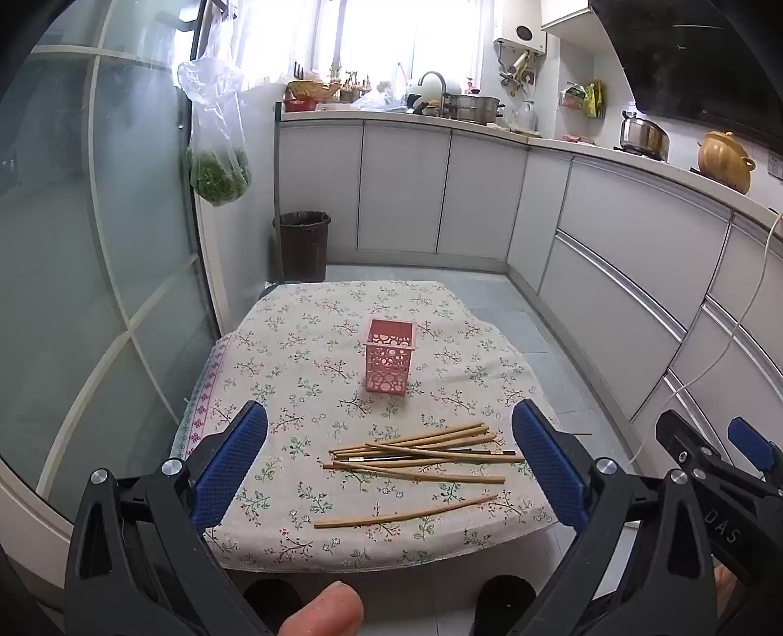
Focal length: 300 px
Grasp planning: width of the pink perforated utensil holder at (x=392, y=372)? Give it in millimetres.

72 mm

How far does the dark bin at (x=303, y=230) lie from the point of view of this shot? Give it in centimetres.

119.9 cm

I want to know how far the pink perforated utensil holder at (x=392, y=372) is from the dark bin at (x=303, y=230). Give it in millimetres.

924 mm

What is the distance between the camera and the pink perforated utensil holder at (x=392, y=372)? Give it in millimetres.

492 mm

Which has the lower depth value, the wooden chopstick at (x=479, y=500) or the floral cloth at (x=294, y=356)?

the wooden chopstick

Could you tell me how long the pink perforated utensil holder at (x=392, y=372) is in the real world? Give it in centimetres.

12.7 cm

